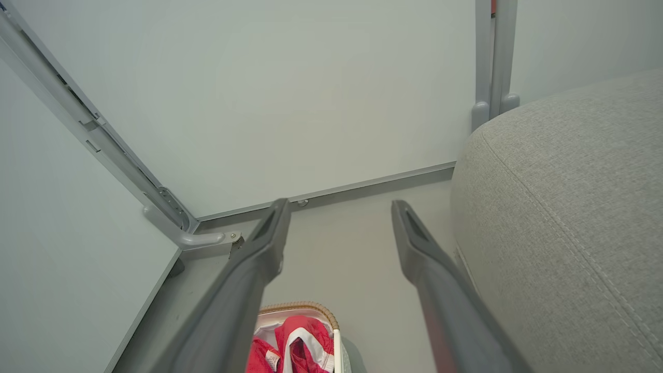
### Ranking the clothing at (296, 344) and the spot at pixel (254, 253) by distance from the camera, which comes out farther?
clothing at (296, 344)

